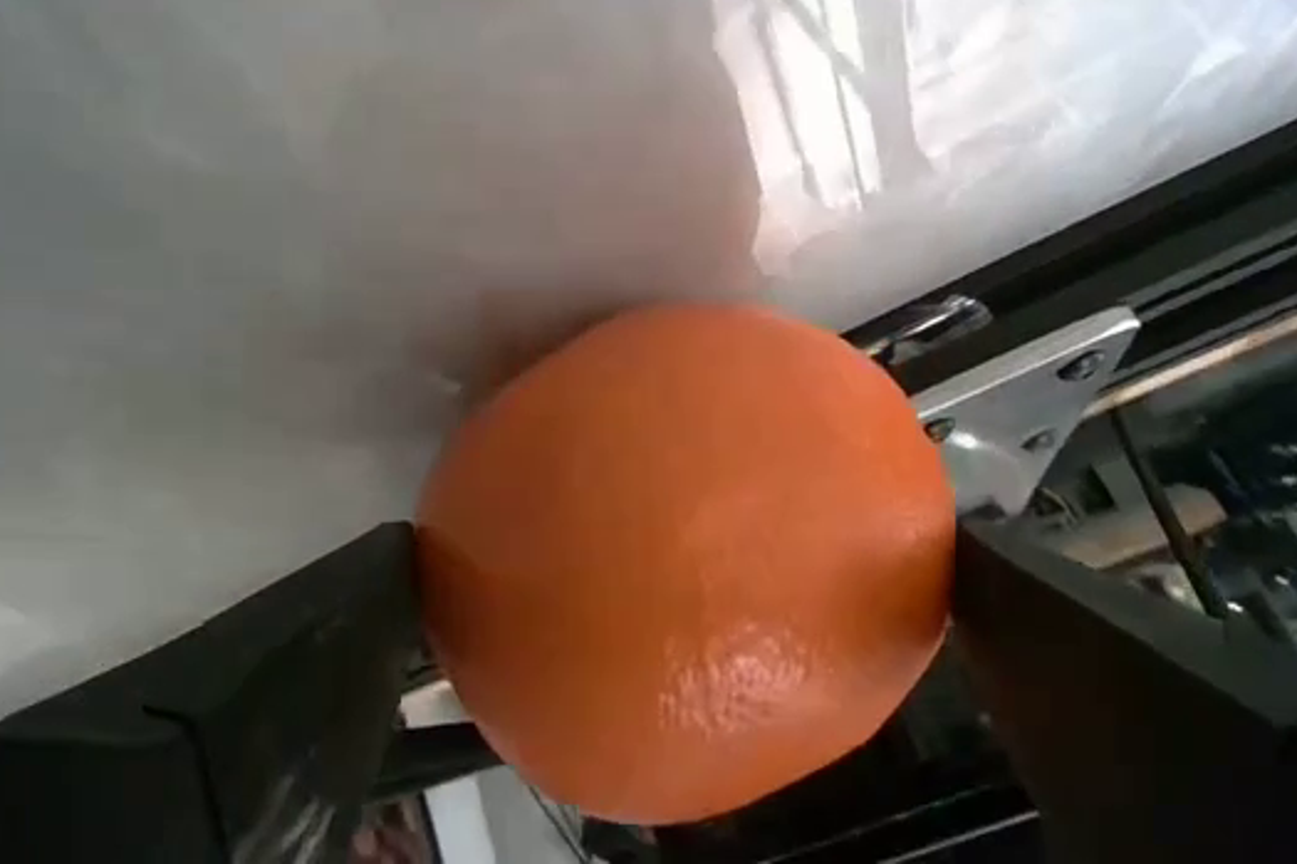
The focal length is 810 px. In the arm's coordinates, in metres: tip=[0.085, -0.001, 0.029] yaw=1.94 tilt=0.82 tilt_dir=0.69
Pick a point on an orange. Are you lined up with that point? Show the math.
Orange: at (689, 555)
Where the gripper would land, going straight down: (588, 312)
Error right in the image ≈ -0.003 m
Error up in the image ≈ 0.020 m (as if seen from straight overhead; perspective puts the point's pixel below the landing spot)
Image right, in the arm's axes = (cos(yaw), sin(yaw)) = (cos(1.94), sin(1.94)) = (-0.361, 0.933)
Image up, in the arm's axes = (-sin(yaw), cos(yaw)) = (-0.933, -0.361)
Move = error right × image right + error up × image up = -0.003 × (-0.361, 0.933) + 0.020 × (-0.933, -0.361) = (-0.018, -0.010) m
Goal = tip + move = (0.085, -0.001) + (-0.018, -0.010) = (0.067, -0.011) m
Distance to move = √((-0.018)² + (-0.010)²) = 0.021 m
Lined up (within 0.02 m)? 0.021 ≥ 0.02, so no
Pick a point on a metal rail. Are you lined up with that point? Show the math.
Metal rail: at (1023, 407)
Where the gripper would land, going straight down: (588, 312)
Error right in the image ≈ 0.089 m
Error up in the image ≈ -0.046 m
Image right, in the arm's axes = (cos(yaw), sin(yaw)) = (cos(1.94), sin(1.94)) = (-0.361, 0.933)
Image up, in the arm's axes = (-sin(yaw), cos(yaw)) = (-0.933, -0.361)
Move = error right × image right + error up × image up = 0.089 × (-0.361, 0.933) + (-0.046) × (-0.933, -0.361) = (0.011, 0.100) m
Goal = tip + move = (0.085, -0.001) + (0.011, 0.100) = (0.096, 0.099) m
Distance to move = √(0.011² + 0.100²) = 0.101 m
Lined up (within 0.02 m)? 0.101 ≥ 0.02, so no
